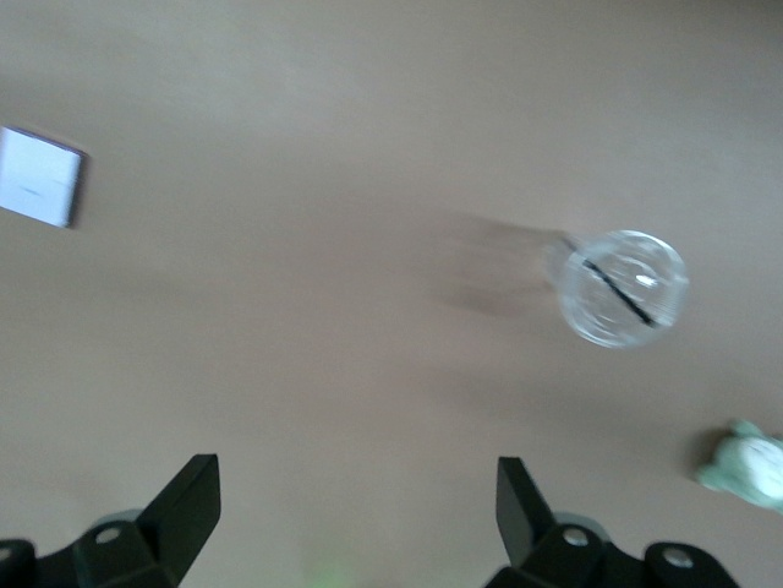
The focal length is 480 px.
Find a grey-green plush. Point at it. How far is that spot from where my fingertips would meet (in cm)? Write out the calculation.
Where the fingertips would meet: at (363, 468), depth: about 16.4 cm
Grey-green plush: at (745, 464), depth: about 52.5 cm
Ahead = object depth - fingertip depth = 52.5 - 16.4 = 36.1 cm
Right of the fingertips: about 40.3 cm
Down from the fingertips: about 12.9 cm
Distance = sqrt(ahead^2 + right^2 + down^2) = sqrt(36.1^2 + 40.3^2 + 12.9^2) = 55.6 cm
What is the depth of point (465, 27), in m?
0.468
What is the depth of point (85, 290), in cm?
55.0
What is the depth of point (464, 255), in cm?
52.7
